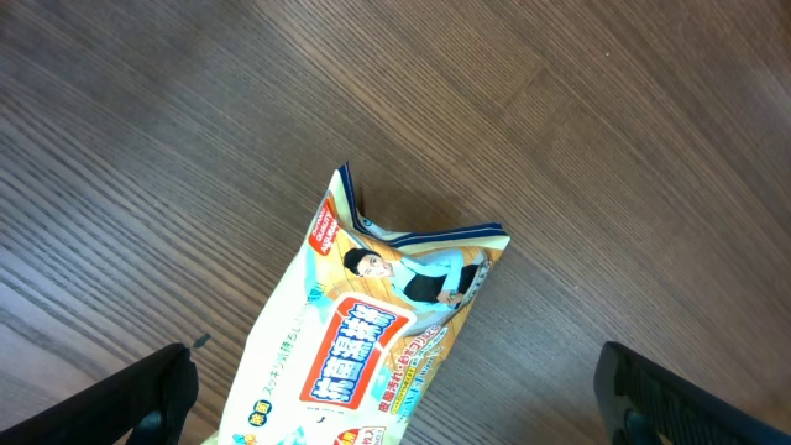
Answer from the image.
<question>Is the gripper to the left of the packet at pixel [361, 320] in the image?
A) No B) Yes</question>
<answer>A</answer>
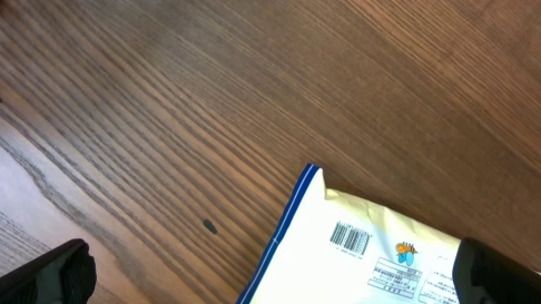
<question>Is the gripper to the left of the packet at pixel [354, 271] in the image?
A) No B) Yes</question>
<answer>B</answer>
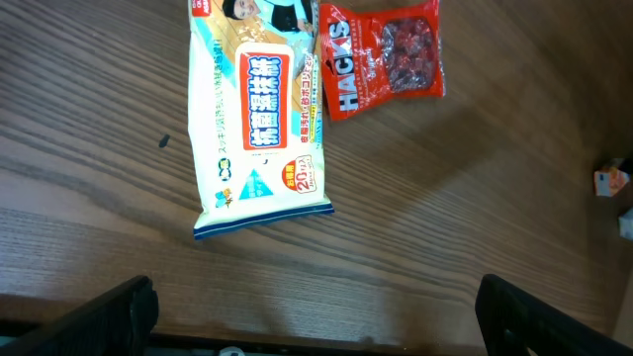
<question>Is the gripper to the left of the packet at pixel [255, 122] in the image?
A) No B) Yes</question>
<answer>A</answer>
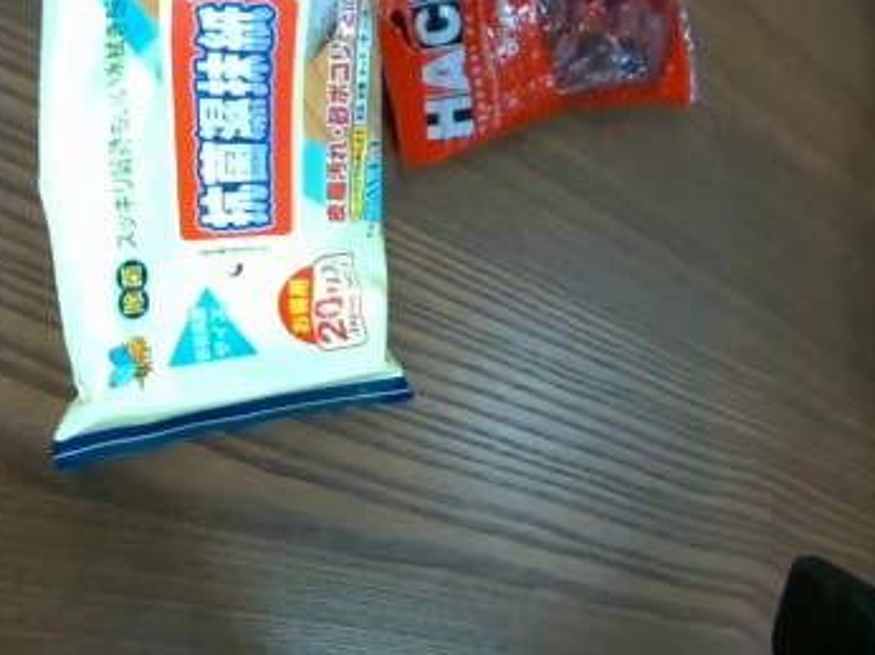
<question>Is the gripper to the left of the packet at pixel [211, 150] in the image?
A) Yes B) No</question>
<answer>B</answer>
